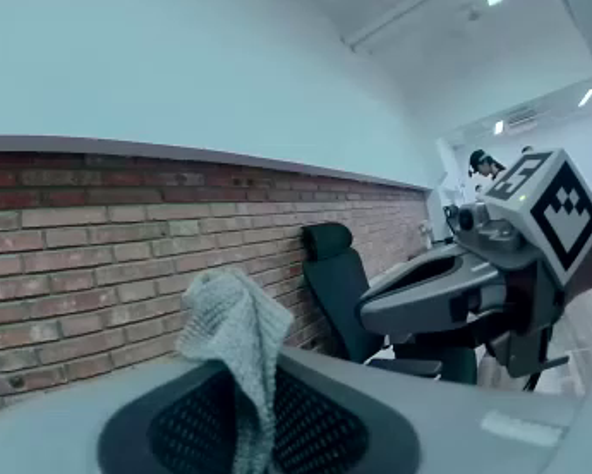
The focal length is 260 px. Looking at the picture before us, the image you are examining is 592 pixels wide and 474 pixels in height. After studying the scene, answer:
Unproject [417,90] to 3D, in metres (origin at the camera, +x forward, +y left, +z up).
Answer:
(3.151, -1.706, 1.920)

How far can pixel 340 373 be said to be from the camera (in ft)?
0.283

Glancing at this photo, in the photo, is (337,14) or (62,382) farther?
(337,14)

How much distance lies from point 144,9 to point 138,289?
1.007m

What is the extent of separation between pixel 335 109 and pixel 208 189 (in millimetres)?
1050

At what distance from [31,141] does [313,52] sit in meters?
1.693

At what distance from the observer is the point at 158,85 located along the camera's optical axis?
659mm

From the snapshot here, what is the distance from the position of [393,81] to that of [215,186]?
3274 millimetres

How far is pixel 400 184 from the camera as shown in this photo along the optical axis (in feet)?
7.558

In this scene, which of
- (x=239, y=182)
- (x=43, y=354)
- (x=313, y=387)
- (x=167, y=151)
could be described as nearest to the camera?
(x=313, y=387)

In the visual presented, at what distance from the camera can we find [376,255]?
185.5 centimetres

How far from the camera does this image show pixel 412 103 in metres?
3.263

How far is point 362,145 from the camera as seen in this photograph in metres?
1.702

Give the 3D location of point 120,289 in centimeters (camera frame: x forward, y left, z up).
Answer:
(61.7, 48.5, -15.6)

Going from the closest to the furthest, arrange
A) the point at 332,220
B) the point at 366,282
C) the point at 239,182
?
the point at 239,182 → the point at 366,282 → the point at 332,220

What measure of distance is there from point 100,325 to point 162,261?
0.263m

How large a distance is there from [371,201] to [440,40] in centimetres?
252.7

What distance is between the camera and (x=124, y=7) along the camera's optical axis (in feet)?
1.907

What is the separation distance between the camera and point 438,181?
131.95 inches

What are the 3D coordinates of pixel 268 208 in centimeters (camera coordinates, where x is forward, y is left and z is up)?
(112.4, 11.8, 12.4)

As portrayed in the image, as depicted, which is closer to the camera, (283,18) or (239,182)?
(239,182)

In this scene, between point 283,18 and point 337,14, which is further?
point 337,14

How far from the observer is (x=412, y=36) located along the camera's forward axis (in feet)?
8.210
